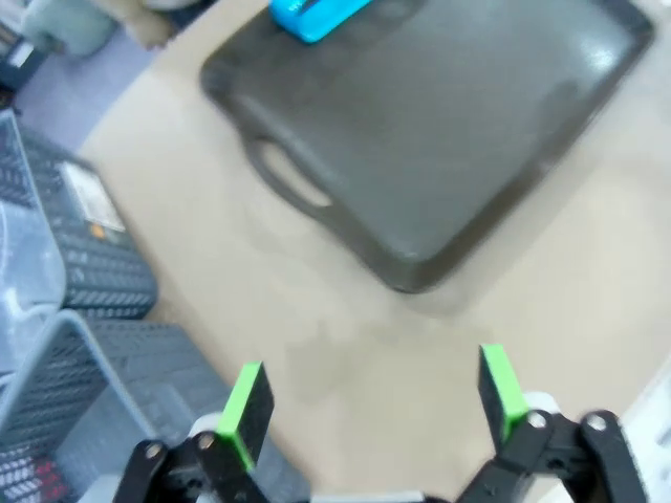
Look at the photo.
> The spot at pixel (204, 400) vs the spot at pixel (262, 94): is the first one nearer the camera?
Yes.
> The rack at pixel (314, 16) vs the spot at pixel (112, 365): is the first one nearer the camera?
No.
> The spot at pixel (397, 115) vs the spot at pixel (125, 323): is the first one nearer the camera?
No.
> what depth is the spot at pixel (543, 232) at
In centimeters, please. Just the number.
27.4
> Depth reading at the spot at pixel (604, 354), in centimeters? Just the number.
25.7
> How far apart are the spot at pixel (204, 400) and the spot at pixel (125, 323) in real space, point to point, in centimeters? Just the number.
8.1
